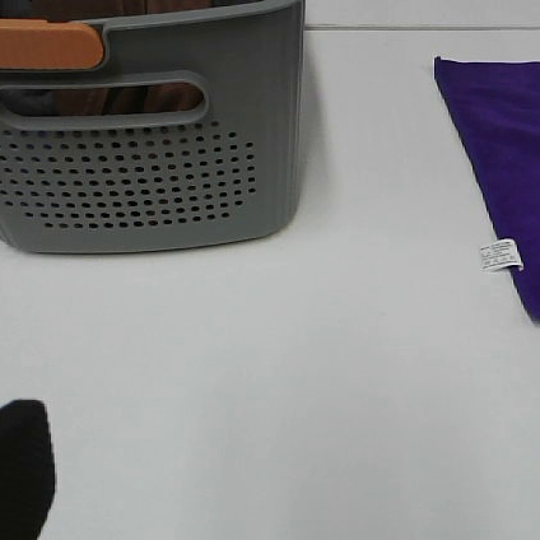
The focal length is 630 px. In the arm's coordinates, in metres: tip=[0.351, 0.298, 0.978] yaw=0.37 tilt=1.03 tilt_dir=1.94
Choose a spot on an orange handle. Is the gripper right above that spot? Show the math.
Orange handle: pixel (1, 45)
Spot straight below the gripper: below the picture
Error right in the picture: about -0.151 m
Error up in the picture: about 0.238 m
Picture right, in the arm's axes = (cos(yaw), sin(yaw)) = (cos(0.37), sin(0.37)) = (0.932, 0.362)
Picture up, in the arm's axes = (-sin(yaw), cos(yaw)) = (-0.362, 0.932)
Move = error right * picture right + error up * picture up = -0.151 * (0.932, 0.362) + 0.238 * (-0.362, 0.932) = (-0.227, 0.167) m
Target = tip + move = (0.351, 0.298) + (-0.227, 0.167) = (0.124, 0.465) m
Distance to move = sqrt((-0.227)^2 + 0.167^2) = 0.282 m
Lined up (within 0.02 m)? 0.282 >= 0.02, so no
